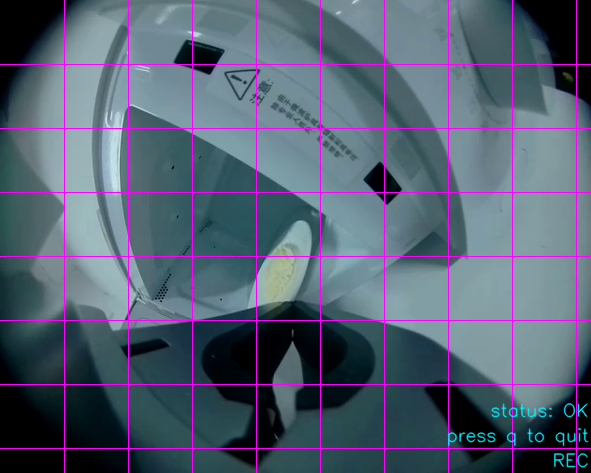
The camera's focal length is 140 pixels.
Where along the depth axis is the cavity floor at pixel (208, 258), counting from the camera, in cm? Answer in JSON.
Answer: {"value_cm": 32.8}
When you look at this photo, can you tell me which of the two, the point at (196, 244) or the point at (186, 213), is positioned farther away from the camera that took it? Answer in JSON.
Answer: {"value": "point at (196, 244)"}
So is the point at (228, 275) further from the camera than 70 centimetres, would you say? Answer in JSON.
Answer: {"value": false}
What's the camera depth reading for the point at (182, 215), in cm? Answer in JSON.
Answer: {"value_cm": 23.7}
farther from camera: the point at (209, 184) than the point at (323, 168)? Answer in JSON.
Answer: {"value": true}
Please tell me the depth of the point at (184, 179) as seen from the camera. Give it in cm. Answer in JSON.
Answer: {"value_cm": 18.3}
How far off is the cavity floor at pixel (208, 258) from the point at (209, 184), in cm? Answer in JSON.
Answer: {"value_cm": 18.2}
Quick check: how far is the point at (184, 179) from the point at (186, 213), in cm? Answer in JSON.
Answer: {"value_cm": 9.1}
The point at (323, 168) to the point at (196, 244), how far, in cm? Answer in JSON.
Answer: {"value_cm": 37.4}
